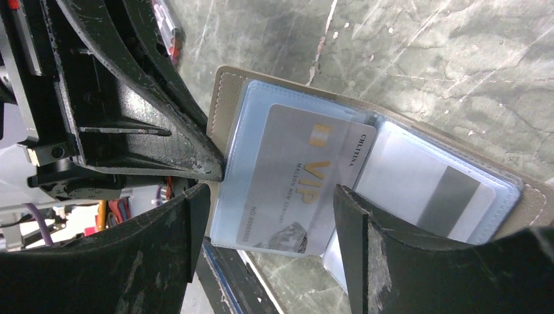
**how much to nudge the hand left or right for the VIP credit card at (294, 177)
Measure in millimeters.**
right by 12 mm

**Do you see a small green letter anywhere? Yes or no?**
no

